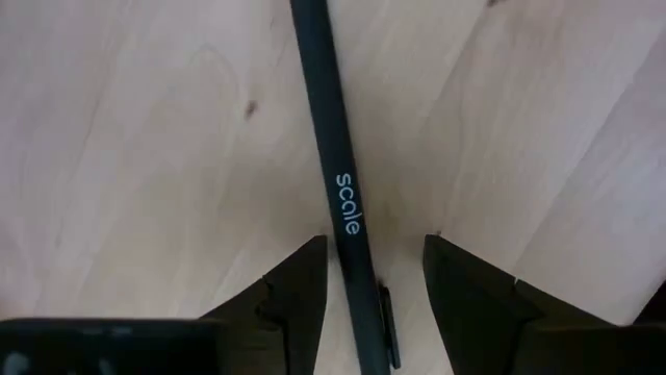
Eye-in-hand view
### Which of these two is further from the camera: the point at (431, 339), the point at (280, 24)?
point at (431, 339)

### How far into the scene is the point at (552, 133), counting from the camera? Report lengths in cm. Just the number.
10.1

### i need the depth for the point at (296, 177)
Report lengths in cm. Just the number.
10.8

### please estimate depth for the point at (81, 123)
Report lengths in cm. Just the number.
10.7

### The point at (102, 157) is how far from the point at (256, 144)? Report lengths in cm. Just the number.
5.2

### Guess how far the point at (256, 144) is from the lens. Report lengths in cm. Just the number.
10.6

